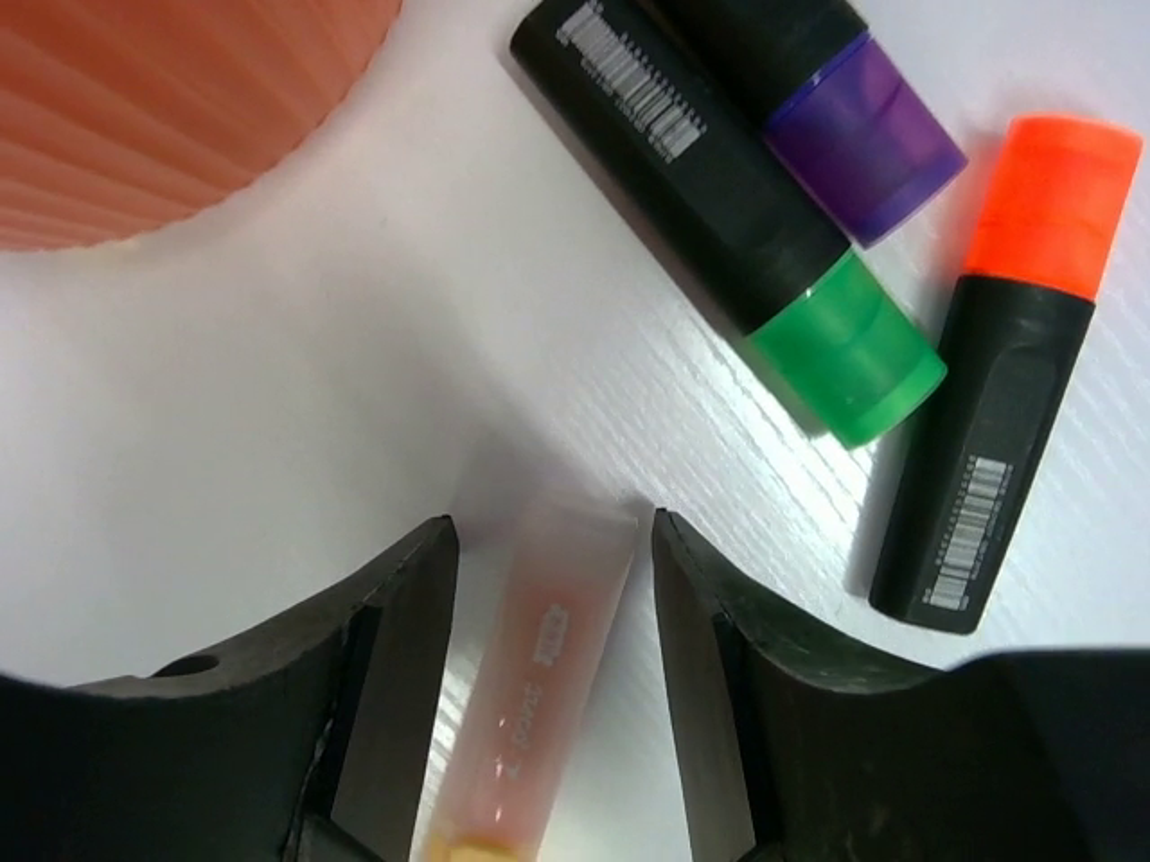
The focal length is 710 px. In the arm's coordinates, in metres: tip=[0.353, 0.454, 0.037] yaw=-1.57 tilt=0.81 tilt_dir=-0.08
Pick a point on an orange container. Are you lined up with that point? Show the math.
Orange container: at (146, 108)
Where the gripper would land if it went straight down: (552, 525)
Offset right in the image ≈ -0.049 m
Offset up in the image ≈ 0.061 m
Image right, in the arm's axes = (cos(yaw), sin(yaw)) = (cos(-1.57), sin(-1.57)) = (0.001, -1.000)
Image up, in the arm's axes = (-sin(yaw), cos(yaw)) = (1.000, 0.001)
Move = offset right × image right + offset up × image up = -0.049 × (0.001, -1.000) + 0.061 × (1.000, 0.001) = (0.061, 0.049) m
New position = tip + move = (0.353, 0.454) + (0.061, 0.049) = (0.414, 0.503) m
Length of the move = √(0.061² + 0.049²) = 0.078 m
Lined up (within 0.02 m)? 0.078 ≥ 0.02, so no
